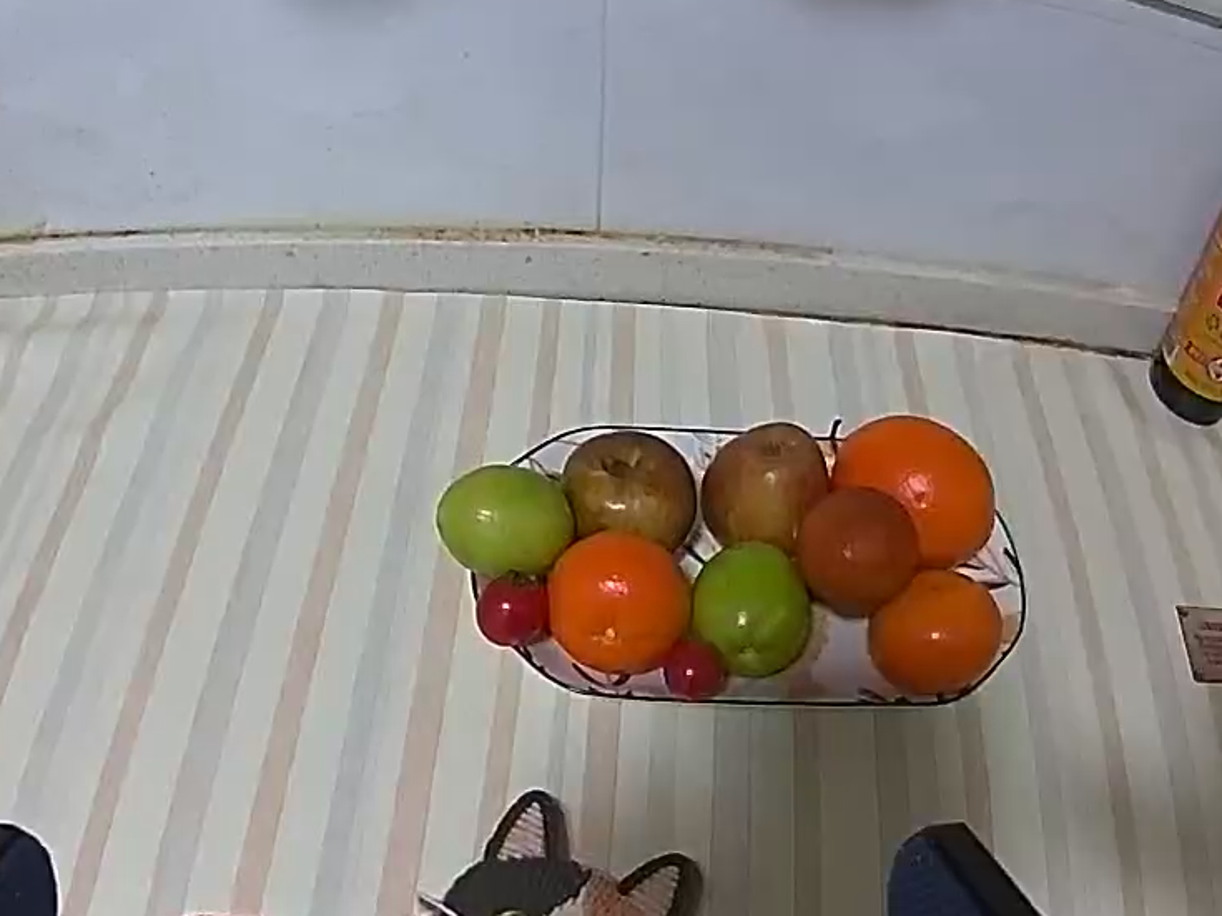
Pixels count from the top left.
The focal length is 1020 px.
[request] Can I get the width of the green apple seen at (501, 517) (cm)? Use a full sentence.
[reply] The width across the green apple seen at (501, 517) works out to 6.0 cm.
